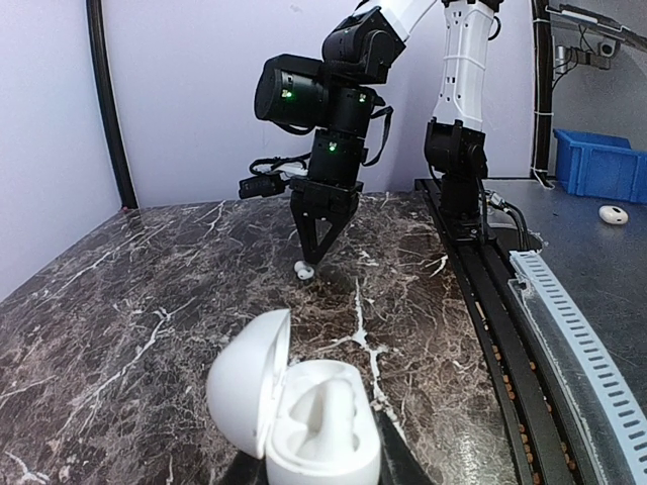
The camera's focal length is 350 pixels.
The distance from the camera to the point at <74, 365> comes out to 30 cm.
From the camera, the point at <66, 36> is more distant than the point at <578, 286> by 23 cm.
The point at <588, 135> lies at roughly 57 cm from the camera.
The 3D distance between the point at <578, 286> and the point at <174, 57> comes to 87 cm.
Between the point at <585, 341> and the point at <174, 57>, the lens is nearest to the point at <585, 341>.
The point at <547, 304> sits 31 cm from the camera.
